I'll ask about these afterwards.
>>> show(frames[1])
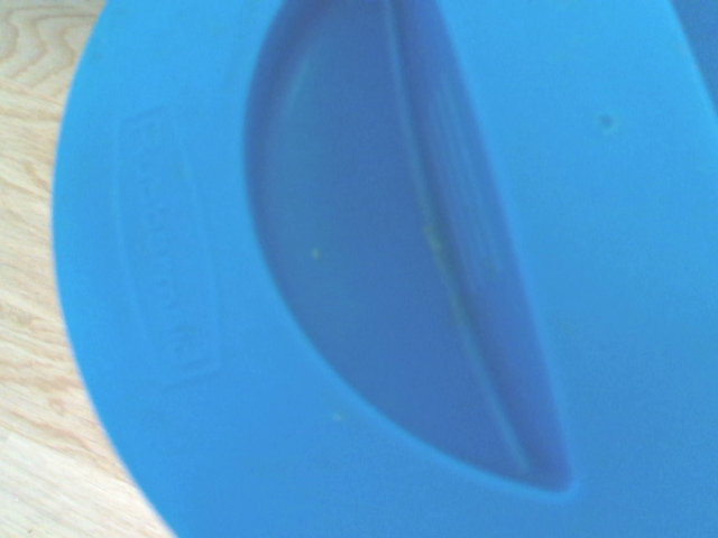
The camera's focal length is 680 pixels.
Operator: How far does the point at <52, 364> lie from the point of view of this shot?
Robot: From where the picture was taken, the point at <52, 364> is about 31.3 centimeters away.
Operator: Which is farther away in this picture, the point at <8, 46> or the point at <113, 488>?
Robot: In this photo, of the point at <8, 46> and the point at <113, 488>, the more distant one is the point at <8, 46>.
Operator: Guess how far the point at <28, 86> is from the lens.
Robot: Judging by eye, the point at <28, 86> is 34.3 centimeters from the camera.
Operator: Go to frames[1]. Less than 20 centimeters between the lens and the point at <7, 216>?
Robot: No
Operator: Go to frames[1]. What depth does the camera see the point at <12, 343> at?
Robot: The picture puts the point at <12, 343> at a depth of 31.4 centimeters.
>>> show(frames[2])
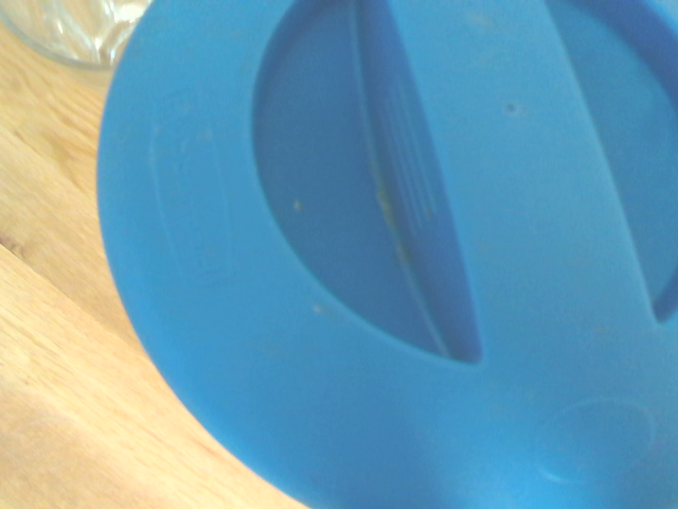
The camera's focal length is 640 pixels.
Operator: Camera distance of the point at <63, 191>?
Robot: The distance from the camera to the point at <63, 191> comes out to 35.5 centimeters.
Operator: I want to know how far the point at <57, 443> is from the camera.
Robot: The camera is separated from the point at <57, 443> by 35.7 centimeters.
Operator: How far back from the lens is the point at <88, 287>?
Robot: The camera is separated from the point at <88, 287> by 35.9 centimeters.
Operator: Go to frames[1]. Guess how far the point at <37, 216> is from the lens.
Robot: Relative to the camera, the point at <37, 216> sits at a depth of 32.8 centimeters.
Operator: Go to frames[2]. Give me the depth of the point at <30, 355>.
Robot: The point at <30, 355> lies at roughly 35.5 centimeters from the camera.
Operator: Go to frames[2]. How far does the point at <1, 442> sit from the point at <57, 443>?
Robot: Straight-line distance, the point at <57, 443> to the point at <1, 442>: 2.9 centimeters.
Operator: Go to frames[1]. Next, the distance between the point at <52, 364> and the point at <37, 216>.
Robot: The actual distance between the point at <52, 364> and the point at <37, 216> is close to 7.2 centimeters.
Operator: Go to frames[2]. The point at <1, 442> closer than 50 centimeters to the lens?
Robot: Yes
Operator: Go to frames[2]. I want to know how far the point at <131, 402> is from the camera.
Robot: Judging by eye, the point at <131, 402> is 36.3 centimeters from the camera.
